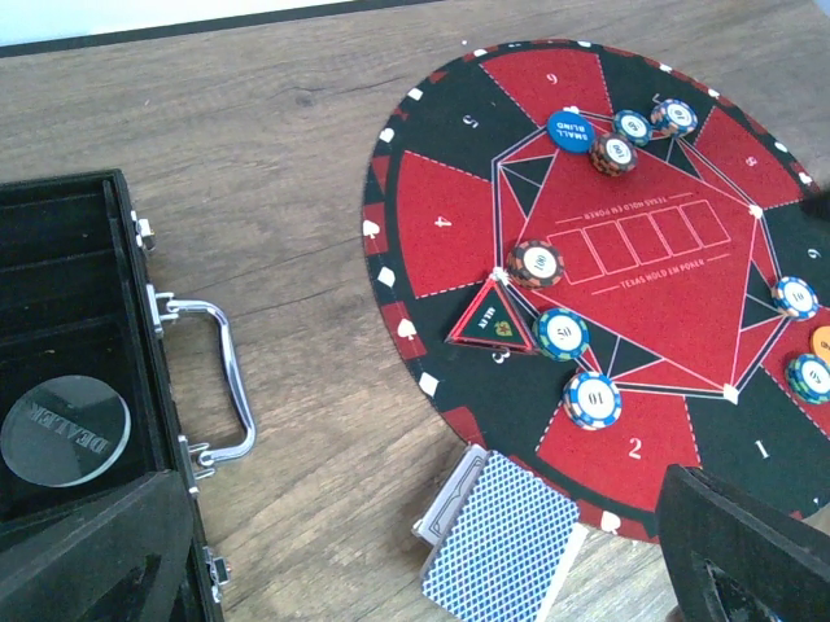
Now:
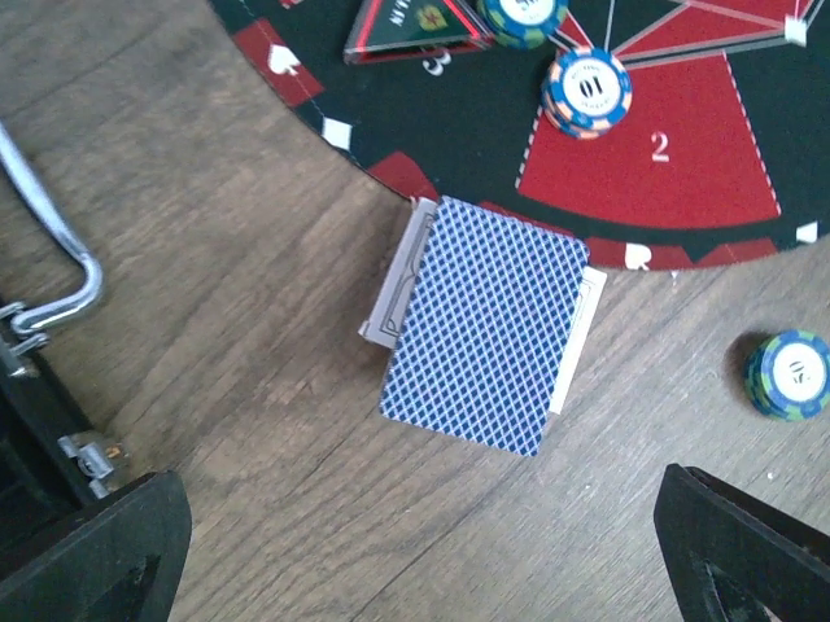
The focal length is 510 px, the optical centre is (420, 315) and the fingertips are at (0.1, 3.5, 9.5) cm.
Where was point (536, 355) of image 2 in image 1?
[533, 577]
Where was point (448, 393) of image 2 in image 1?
[469, 588]
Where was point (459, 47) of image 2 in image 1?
[517, 350]
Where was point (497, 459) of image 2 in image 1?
out of view
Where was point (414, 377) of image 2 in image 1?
[449, 570]
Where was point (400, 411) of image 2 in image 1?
[434, 593]
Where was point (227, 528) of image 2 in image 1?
out of view
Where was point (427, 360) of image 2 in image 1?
[460, 560]
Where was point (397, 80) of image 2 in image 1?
[473, 360]
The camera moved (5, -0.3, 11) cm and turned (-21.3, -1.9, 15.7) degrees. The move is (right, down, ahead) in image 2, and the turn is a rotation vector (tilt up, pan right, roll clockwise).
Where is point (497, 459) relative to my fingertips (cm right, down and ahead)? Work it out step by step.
Match in image 1: out of view, so can't triangulate
Depth by eye ≈ 22.9 cm
Right of the camera = (x - centre x) * depth / focal length = (497 - 420) * 22.9 / 510 = 3.5 cm
Down from the camera = (y - centre y) * depth / focal length = (459 - 315) * 22.9 / 510 = 6.5 cm
Offset = (right, down, depth) - fingertips = (3.5, 6.5, 22.9) - (0.1, 3.5, 9.5) = (3.4, 3.0, 13.4) cm
Between the fingers? no
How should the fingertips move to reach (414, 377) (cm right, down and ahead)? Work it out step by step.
Match in image 1: (449, 570)
Lens distortion: small
With the camera's turn undone = (449, 570) rotated by (21.3, 1.9, -15.7) degrees = (499, 347)
Parallax in x = 499 - 414 = 85 px
Pixels from centre = 499 - 420 = 79 px
Depth = (focal length * move right - pixels from centre * move ahead) / parallax = (510 * 5 - 79 * 11) / 85 = (2550 - 869) / 85 = 1681 / 85 = 19.8 cm
Right of the camera = (x - centre x) * depth / focal length = (414 - 420) * 19.8 / 510 = -0.2 cm
Down from the camera = (y - centre y) * depth / focal length = (377 - 315) * 19.8 / 510 = 2.4 cm
Offset = (right, down, depth) - fingertips = (-0.2, 2.4, 19.8) - (0.1, 3.5, 9.5) = (-0.3, -1.1, 10.3) cm
Between the fingers? no
